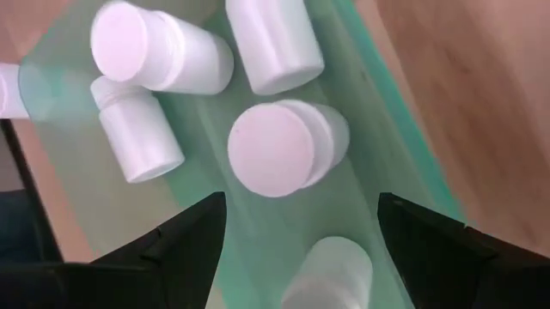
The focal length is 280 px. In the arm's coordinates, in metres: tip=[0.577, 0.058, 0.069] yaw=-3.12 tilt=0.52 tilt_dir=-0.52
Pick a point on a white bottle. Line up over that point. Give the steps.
White bottle: at (278, 45)
Going straight down, the gripper lands at: (345, 177)
Gap right in the image ≈ -0.023 m
Gap up in the image ≈ 0.067 m
Image right, in the arm's axes = (cos(yaw), sin(yaw)) = (cos(-3.12), sin(-3.12)) = (-1.000, -0.022)
Image up, in the arm's axes = (-sin(yaw), cos(yaw)) = (0.022, -1.000)
Move = gap right * image right + gap up * image up = -0.023 * (-1.000, -0.022) + 0.067 * (0.022, -1.000) = (0.024, -0.066) m
New position = tip + move = (0.577, 0.058) + (0.024, -0.066) = (0.601, -0.008) m
Length of the move = sqrt(0.024^2 + (-0.066)^2) = 0.070 m
Lined up to begin with (within 0.02 m)? 0.070 >= 0.02, so no
